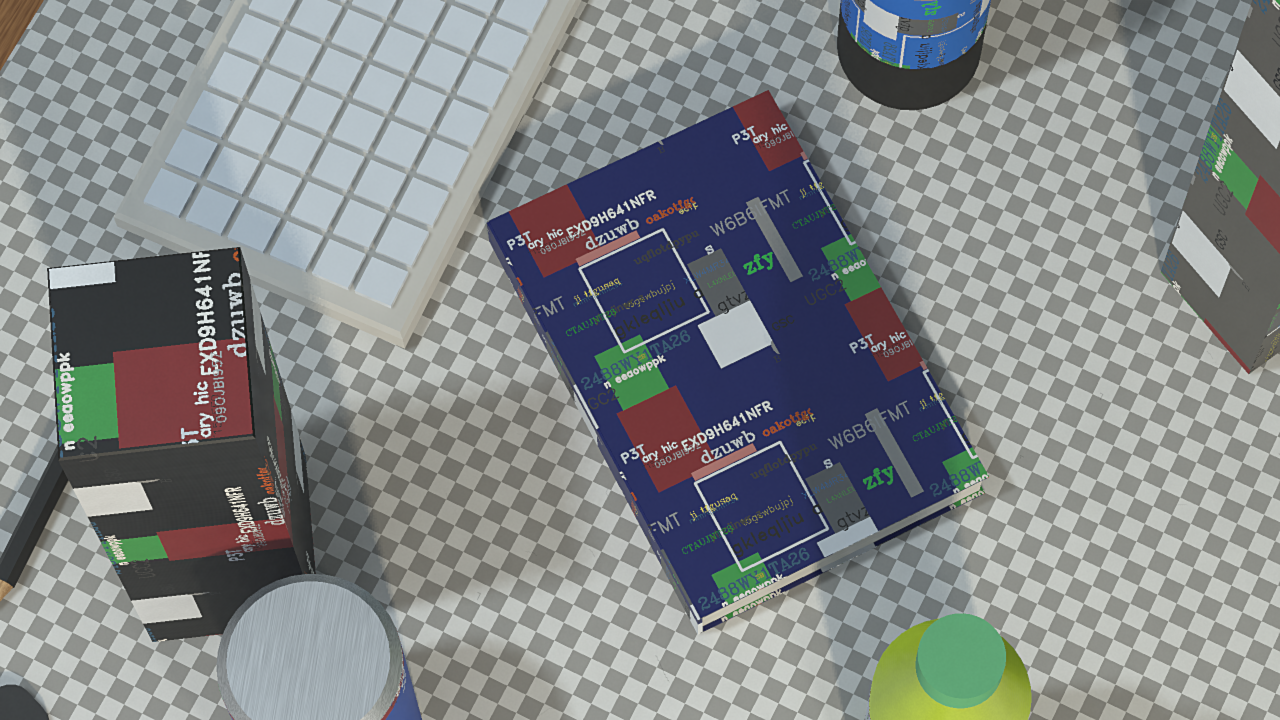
Before I go further, how long is the book in millimetres?
about 187 millimeters

Would you mind estimating how wide the book is in millimetres?
about 129 millimeters

Guess how far the bottle at (x=950, y=674) is from the lens. Give it in millimetres.
about 1195 millimeters

